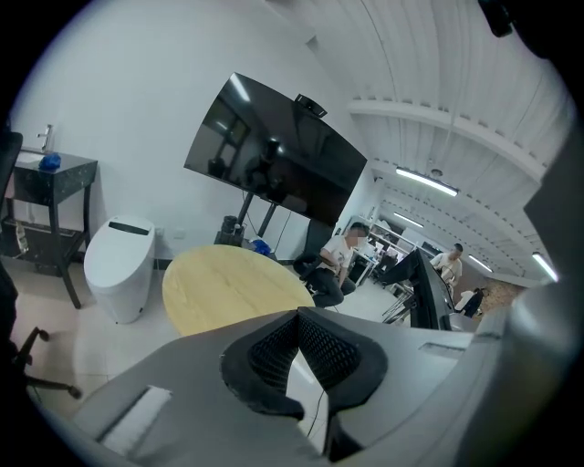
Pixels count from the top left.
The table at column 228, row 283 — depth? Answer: It's about 43.7 centimeters away.
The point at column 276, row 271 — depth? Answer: It's about 66.9 centimeters away.
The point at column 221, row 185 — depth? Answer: It's about 106.6 centimeters away.
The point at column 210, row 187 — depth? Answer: It's about 101.1 centimeters away.
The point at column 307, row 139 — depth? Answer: It's about 81.0 centimeters away.
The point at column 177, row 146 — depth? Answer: It's about 70.3 centimeters away.
